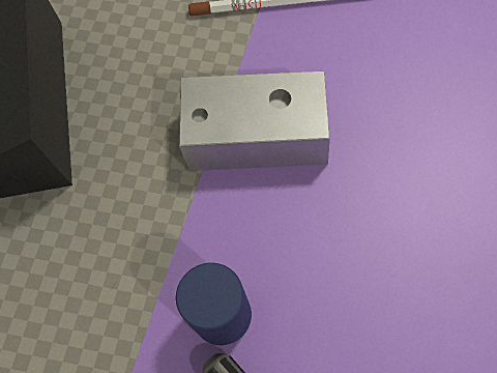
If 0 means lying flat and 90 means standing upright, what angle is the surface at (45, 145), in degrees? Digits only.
90

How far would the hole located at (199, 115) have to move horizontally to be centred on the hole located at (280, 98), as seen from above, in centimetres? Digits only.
4.5

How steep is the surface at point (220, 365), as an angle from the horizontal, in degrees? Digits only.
9

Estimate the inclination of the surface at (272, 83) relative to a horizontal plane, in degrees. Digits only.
0

